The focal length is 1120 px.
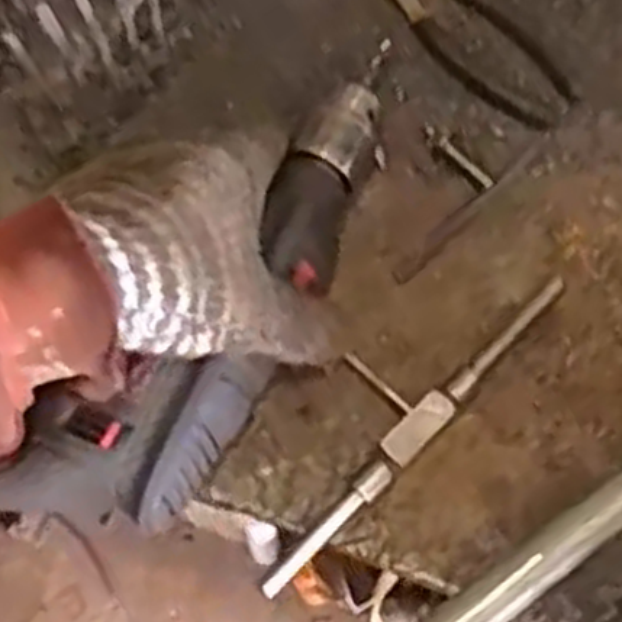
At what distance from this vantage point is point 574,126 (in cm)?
59.7

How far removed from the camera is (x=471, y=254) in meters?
0.583

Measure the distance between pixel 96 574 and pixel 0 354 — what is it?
993mm

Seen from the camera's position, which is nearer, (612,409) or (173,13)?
(612,409)

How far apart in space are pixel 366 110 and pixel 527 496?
0.208 m

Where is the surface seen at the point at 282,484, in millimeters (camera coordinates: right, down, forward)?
(-14, 82, 534)

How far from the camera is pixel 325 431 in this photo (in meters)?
0.551

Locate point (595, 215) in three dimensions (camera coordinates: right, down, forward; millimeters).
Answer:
(150, -51, 587)

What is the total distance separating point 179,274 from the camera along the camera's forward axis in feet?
1.474

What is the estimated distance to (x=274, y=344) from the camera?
48.4 cm

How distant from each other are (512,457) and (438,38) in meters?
0.238

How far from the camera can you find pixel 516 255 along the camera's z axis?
585mm

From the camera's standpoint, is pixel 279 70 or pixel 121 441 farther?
pixel 279 70

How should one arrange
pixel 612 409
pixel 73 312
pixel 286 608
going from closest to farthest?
pixel 73 312 < pixel 612 409 < pixel 286 608

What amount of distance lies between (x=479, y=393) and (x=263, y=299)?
0.441 ft

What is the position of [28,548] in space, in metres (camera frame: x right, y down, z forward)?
(-0.340, 0.286, 1.367)

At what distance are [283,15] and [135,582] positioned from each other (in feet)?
3.034

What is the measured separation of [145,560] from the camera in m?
1.371

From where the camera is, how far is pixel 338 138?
555mm

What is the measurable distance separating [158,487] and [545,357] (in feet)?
0.678

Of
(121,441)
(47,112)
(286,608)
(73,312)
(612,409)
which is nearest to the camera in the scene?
(73,312)

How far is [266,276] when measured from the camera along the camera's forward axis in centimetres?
48.5

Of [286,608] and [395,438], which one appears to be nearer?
[395,438]
